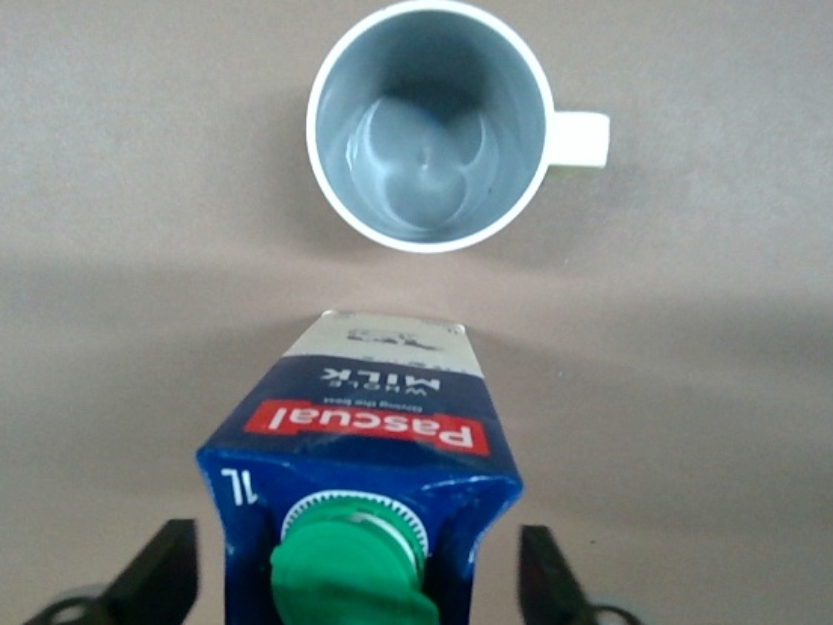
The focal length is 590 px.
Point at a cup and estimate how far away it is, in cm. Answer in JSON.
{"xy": [424, 127], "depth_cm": 28.5}
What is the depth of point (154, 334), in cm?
31.2
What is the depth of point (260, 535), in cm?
13.7
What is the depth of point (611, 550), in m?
0.33
